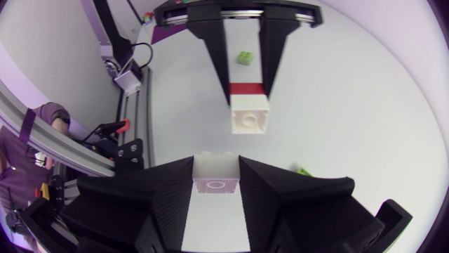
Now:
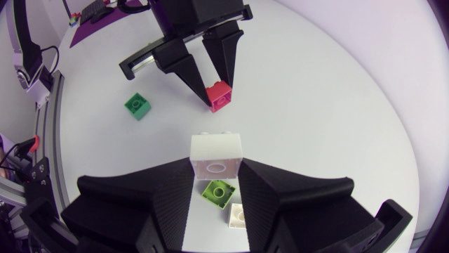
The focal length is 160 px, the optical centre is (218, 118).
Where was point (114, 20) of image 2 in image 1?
hidden
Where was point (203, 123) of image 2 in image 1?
[293, 126]
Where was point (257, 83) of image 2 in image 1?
[335, 97]
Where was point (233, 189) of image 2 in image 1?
hidden
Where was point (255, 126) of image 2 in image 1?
[331, 133]
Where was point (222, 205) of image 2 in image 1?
hidden
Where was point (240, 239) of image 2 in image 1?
hidden
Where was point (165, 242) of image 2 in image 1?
on the gripper
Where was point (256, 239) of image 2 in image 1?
on the gripper
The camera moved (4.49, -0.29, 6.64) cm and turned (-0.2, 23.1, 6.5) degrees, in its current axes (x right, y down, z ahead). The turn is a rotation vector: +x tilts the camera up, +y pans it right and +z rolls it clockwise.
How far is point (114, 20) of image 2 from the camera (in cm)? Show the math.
Same point in image 1: hidden, so can't triangulate
Depth ≈ 43.8 cm
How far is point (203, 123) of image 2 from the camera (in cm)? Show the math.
Same point in image 1: (293, 126)
Lens distortion: too large to triangulate
Depth ≈ 24.2 cm
